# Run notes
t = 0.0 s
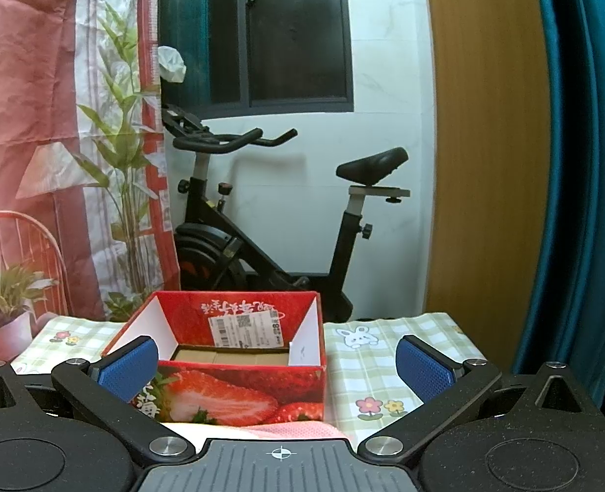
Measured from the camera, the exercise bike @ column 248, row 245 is 1.37 m away.
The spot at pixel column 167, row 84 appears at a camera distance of 1.61 m.
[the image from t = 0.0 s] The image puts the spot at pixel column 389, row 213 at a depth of 1.49 m.
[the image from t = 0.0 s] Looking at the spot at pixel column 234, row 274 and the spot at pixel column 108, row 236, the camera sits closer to the spot at pixel column 108, row 236.
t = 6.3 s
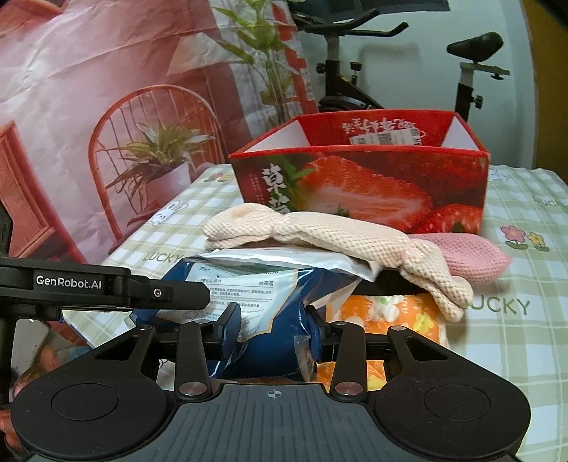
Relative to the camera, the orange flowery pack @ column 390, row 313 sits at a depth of 0.21 m.
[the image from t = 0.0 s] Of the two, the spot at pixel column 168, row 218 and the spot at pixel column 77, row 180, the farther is the spot at pixel column 168, row 218.
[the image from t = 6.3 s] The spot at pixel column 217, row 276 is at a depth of 0.17 m.
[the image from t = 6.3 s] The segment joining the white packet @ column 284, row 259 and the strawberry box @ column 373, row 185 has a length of 0.16 m.
